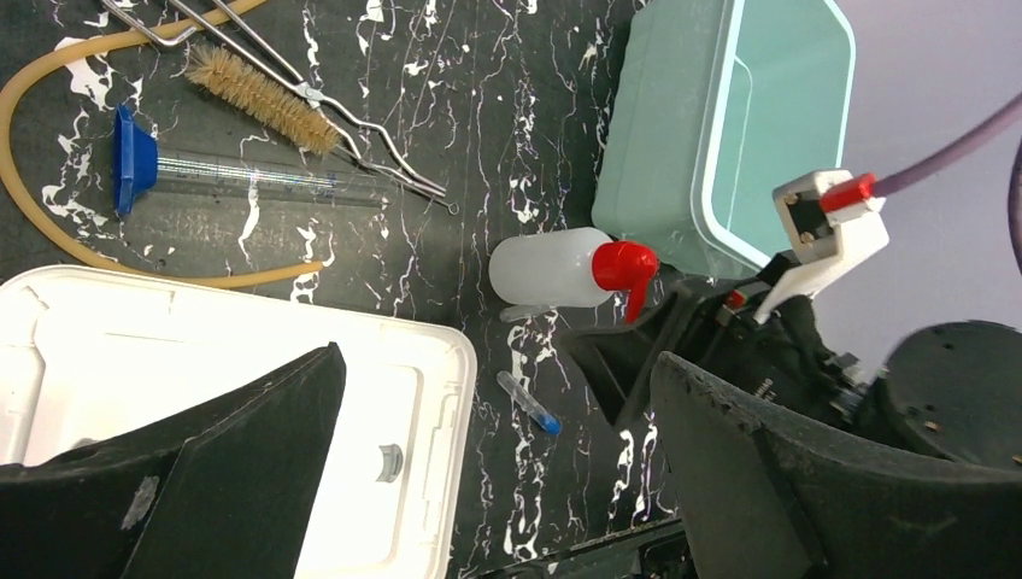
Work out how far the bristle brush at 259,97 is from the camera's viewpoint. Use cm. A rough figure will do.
around 32 cm

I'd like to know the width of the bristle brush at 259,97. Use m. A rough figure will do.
around 0.03 m

